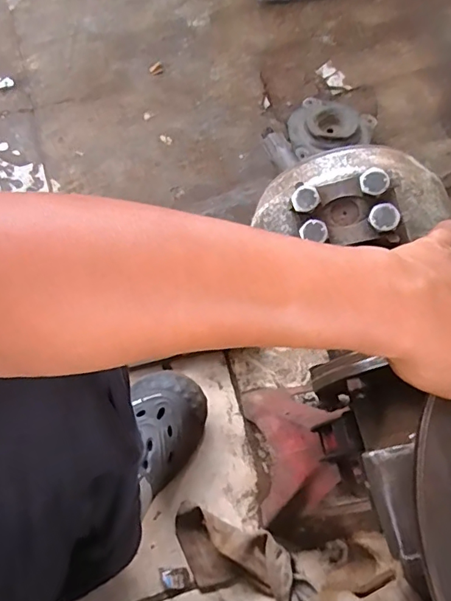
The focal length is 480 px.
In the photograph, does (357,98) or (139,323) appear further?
(357,98)

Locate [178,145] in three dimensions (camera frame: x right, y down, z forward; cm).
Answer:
(-7.7, -25.4, 77.5)

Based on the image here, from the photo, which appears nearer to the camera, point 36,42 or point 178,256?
point 178,256

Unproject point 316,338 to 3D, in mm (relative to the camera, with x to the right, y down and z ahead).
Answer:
(43, 17, 229)

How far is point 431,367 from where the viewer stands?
10.03 inches

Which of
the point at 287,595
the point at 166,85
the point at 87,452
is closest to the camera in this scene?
the point at 87,452

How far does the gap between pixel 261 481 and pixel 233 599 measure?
0.134 meters

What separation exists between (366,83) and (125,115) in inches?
16.43

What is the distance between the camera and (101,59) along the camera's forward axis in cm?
82.2

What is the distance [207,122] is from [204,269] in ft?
2.117

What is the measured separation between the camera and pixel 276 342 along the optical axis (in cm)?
22.9

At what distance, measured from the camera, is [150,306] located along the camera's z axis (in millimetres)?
198

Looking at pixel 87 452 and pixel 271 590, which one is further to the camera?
pixel 271 590

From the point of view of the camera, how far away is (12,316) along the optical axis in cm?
18.3

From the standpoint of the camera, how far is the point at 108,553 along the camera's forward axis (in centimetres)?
47.1

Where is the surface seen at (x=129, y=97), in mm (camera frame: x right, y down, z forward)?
(-162, -345, 801)

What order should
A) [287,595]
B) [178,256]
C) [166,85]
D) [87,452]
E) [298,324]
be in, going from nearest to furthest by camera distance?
[178,256] < [298,324] < [87,452] < [287,595] < [166,85]

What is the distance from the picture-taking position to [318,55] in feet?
2.712

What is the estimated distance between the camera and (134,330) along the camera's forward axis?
203mm

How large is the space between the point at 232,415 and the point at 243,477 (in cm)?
7.9

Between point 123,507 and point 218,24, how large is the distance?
0.793m

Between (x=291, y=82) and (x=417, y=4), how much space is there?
0.996 feet

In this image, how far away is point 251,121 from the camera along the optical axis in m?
0.791
